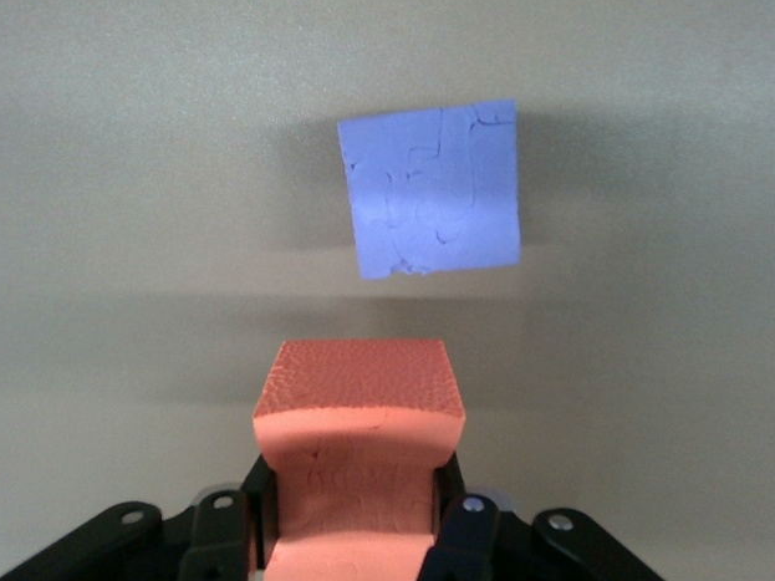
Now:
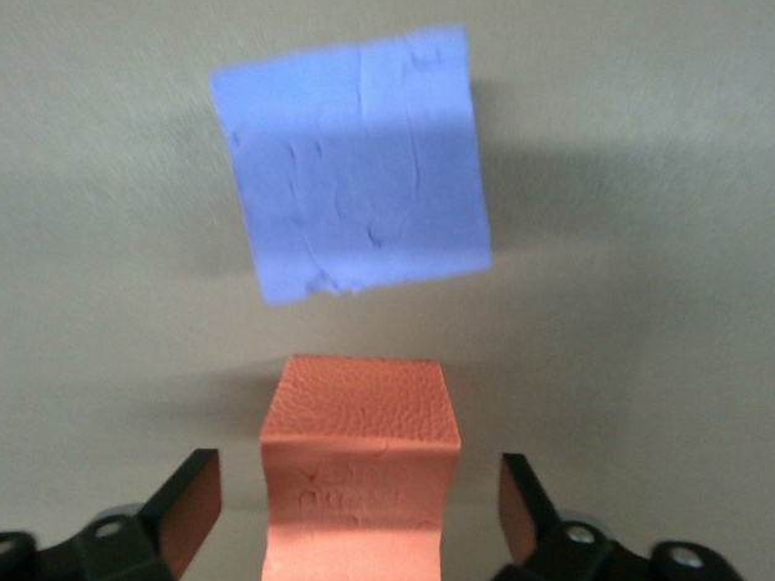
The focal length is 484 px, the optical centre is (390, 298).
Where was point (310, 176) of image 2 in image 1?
[400, 194]
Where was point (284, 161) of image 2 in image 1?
[384, 183]
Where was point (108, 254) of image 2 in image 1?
[224, 228]
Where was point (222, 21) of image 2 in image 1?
[325, 56]
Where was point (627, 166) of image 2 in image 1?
[628, 183]
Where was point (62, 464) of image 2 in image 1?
[175, 384]
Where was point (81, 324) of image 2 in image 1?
[198, 279]
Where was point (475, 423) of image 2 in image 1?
[492, 373]
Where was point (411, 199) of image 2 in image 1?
[468, 214]
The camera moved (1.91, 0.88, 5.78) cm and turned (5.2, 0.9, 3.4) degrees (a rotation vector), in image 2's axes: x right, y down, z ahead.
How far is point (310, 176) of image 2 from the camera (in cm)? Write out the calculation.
Match in image 1: (400, 194)
Lens distortion: small
Without the rotation = (400, 194) rotated by (-5.2, -0.9, -3.4) degrees = (388, 239)
Shift in x = 388 - 310 = 78 px
Pixels from centre = 388 - 390 = -2 px
Depth = (focal length * move right - pixels from centre * move ahead) / shift = (484 * 1.91 - (-2) * 5.78) / 78 = (924.44 - (-11.56)) / 78 = 936 / 78 = 12.0 cm
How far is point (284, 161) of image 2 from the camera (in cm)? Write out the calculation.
Match in image 1: (384, 183)
Lens distortion: small
Without the rotation = (384, 183) rotated by (-5.2, -0.9, -3.4) degrees = (371, 229)
Shift in x = 371 - 284 = 87 px
Pixels from centre = 371 - 390 = -19 px
Depth = (focal length * move right - pixels from centre * move ahead) / shift = (484 * 1.91 - (-19) * 5.78) / 87 = (924.44 - (-109.82)) / 87 = 1034.26 / 87 = 11.9 cm
